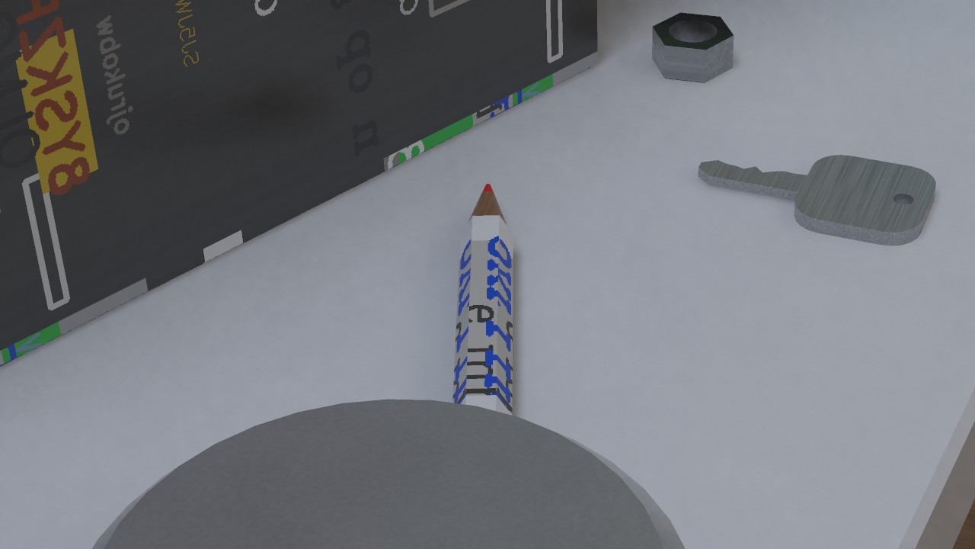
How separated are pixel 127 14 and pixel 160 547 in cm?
11.6

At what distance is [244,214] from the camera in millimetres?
382

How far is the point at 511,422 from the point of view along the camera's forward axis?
282 mm

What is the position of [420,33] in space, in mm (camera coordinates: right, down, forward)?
(-14, -49, 395)

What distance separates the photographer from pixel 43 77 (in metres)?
0.336

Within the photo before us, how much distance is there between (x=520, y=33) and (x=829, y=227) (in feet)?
0.270

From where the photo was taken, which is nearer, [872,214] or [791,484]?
[791,484]

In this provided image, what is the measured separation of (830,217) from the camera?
0.380 meters

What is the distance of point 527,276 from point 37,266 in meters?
0.092

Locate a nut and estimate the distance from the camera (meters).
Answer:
(692,47), 0.427 meters

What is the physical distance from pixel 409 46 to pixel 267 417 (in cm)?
9.2

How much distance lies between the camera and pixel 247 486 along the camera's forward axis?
0.895 feet

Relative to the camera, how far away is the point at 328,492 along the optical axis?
271 mm

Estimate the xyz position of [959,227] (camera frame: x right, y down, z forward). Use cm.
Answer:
(9.3, -0.9, 38.1)

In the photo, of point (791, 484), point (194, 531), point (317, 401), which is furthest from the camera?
point (317, 401)

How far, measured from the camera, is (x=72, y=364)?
1.167ft

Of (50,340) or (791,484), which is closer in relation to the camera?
(791,484)

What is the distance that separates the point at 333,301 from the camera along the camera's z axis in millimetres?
369
